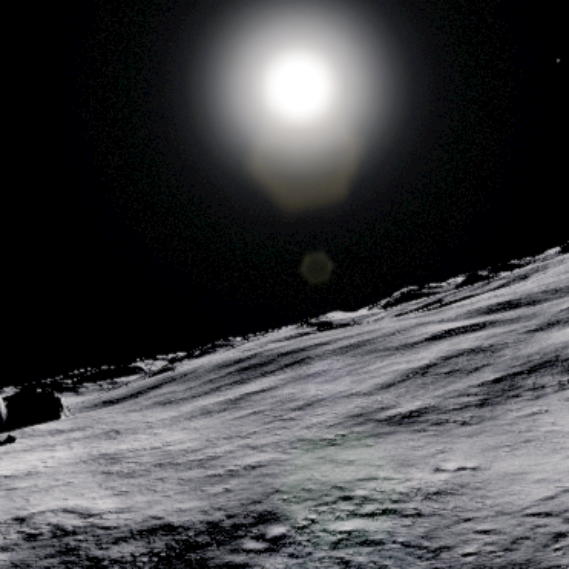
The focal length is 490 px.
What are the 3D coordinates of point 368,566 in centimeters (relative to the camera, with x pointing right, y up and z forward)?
(304, -1016, 1667)

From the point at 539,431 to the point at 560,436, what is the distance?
1.52m

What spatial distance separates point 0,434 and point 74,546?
63.8 metres

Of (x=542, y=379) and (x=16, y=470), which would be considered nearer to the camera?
(x=542, y=379)

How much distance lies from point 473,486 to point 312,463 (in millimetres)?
11476

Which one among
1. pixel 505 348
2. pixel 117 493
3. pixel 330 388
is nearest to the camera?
pixel 117 493

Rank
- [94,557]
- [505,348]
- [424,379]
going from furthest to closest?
[505,348]
[424,379]
[94,557]

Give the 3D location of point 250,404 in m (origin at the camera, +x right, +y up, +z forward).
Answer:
(-4.01, -15.29, 60.78)

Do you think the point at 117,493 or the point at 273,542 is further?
the point at 117,493

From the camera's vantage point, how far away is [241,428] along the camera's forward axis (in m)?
45.8

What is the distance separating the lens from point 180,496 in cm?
2953

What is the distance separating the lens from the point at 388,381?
4877 cm

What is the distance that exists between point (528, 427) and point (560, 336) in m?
23.9

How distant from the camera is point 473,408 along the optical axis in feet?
106

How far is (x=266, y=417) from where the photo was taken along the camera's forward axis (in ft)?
158

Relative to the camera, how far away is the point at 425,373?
47.5 meters

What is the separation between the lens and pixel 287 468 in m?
29.7

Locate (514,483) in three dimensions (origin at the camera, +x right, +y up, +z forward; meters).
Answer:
(9.67, -8.45, 19.32)

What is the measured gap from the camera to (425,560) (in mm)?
15919

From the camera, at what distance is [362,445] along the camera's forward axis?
30.4 m

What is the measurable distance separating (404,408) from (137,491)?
65.2ft

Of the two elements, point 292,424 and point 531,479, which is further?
point 292,424

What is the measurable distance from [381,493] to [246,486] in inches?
362
